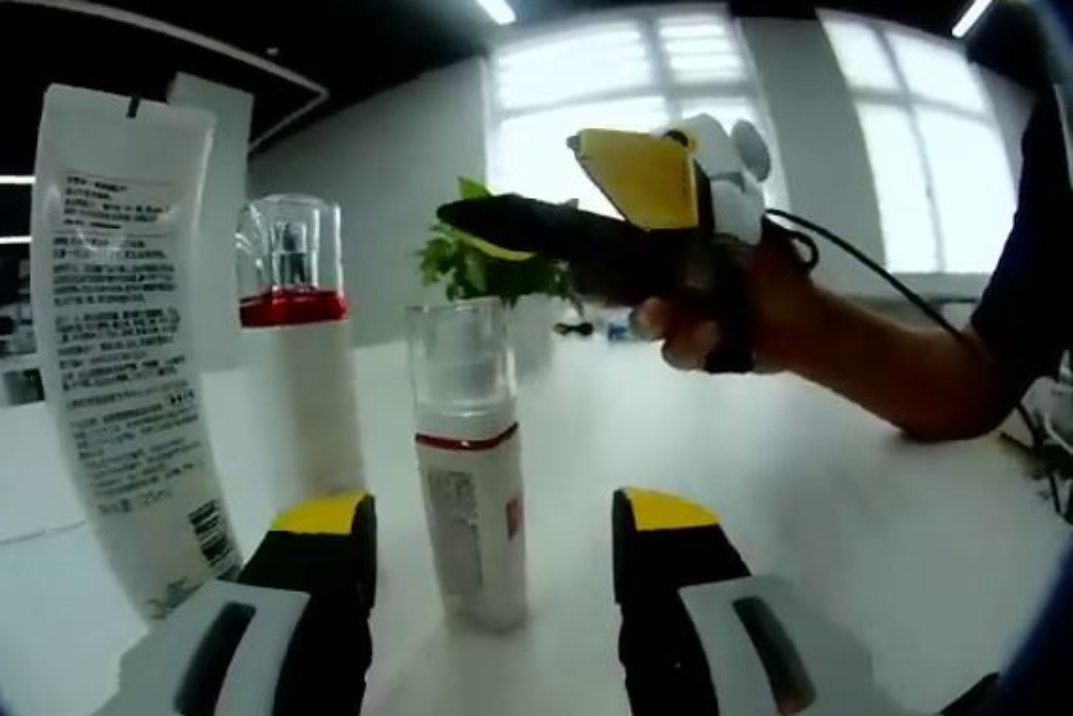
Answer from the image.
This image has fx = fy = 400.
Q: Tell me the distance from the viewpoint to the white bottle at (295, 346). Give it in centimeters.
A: 13.0
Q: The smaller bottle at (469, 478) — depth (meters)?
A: 0.111
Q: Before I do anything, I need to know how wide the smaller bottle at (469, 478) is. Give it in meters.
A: 0.032
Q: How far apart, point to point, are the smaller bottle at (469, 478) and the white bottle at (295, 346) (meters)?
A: 0.075
